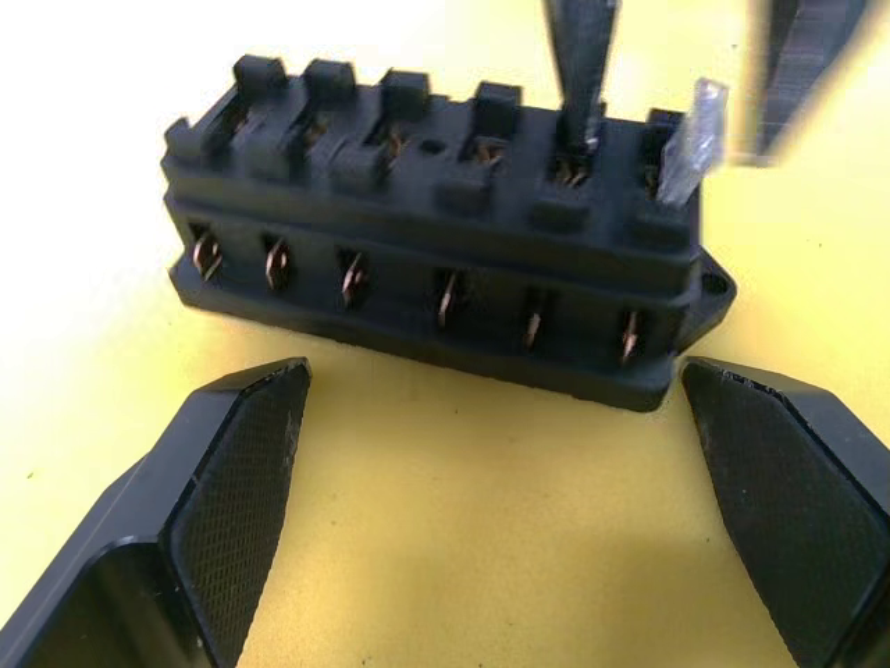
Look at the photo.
Does the black fuse box seen at <397, 219> measure less than 1 inch from side to side? Write 1 for yes and 0 for no.
Answer:
0
So how far away from us is the black fuse box seen at <397, 219> in this picture?
Answer:
3.3 inches
What is the maximum extent of the black fuse box seen at <397, 219>?
Answer:
4.0 inches
